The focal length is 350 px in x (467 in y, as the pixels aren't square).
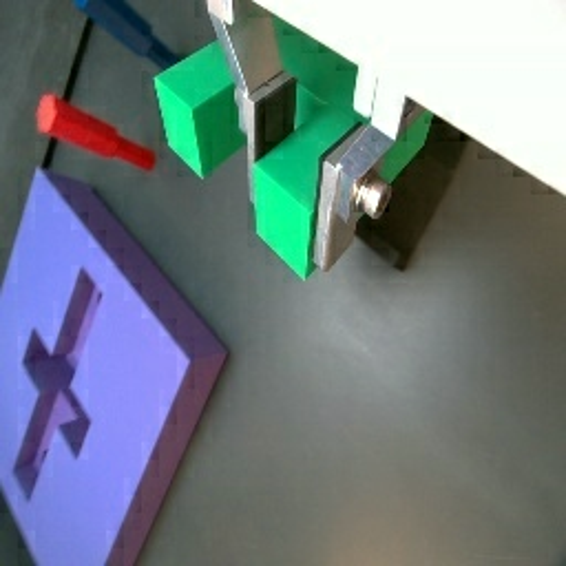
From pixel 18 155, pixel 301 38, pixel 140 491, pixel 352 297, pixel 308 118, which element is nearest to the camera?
pixel 308 118

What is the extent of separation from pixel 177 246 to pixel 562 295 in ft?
0.951

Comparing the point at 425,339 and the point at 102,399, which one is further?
the point at 102,399

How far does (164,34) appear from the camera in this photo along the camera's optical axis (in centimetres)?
33.9

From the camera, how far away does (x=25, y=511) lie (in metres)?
0.332

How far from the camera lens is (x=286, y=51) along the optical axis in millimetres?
190

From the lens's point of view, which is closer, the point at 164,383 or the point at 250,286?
the point at 164,383

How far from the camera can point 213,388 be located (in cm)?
30.4

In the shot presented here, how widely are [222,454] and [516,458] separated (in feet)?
0.706

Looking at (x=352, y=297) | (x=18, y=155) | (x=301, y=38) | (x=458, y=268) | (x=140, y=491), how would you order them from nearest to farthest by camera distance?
(x=301, y=38)
(x=458, y=268)
(x=352, y=297)
(x=140, y=491)
(x=18, y=155)

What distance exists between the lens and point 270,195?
146mm

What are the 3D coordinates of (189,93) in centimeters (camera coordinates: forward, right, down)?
(17.0, -4.3, -7.1)

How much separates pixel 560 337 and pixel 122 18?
33.4cm

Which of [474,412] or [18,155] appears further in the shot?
[18,155]

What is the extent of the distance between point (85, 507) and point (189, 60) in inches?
11.24

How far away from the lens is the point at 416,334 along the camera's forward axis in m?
0.234

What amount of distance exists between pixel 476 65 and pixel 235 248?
0.809 ft

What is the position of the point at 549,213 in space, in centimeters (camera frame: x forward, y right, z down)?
(20.3, 16.2, -3.2)

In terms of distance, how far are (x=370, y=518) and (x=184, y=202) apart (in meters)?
0.251

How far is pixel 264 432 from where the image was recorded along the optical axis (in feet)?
0.925

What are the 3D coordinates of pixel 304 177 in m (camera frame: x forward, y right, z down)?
(0.142, 0.011, -0.033)

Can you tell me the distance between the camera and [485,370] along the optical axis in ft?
0.707

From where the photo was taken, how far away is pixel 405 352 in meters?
0.237
